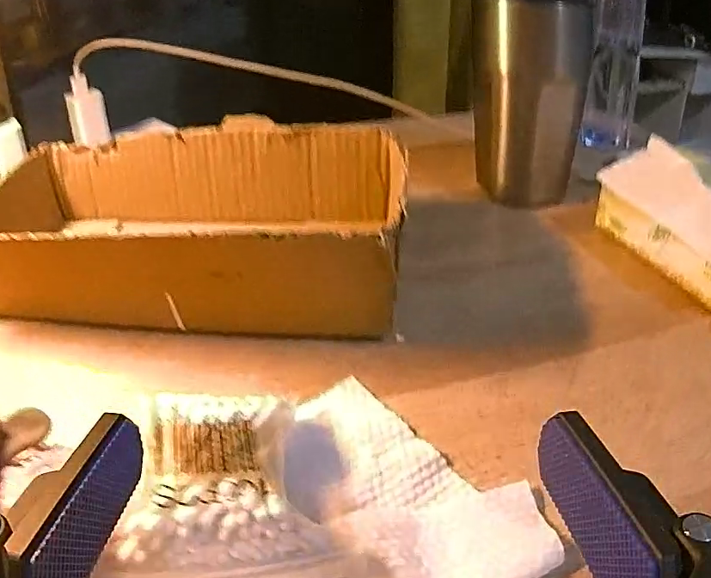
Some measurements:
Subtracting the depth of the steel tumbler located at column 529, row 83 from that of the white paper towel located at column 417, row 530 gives -5.2 inches.
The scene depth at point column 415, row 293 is 11.8 inches.
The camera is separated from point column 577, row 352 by 10.1 inches.
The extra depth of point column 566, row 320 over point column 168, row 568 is 5.1 inches.
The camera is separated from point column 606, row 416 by 8.7 inches.
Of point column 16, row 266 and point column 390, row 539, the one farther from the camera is point column 16, row 266.
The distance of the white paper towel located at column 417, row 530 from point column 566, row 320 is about 5.9 inches.
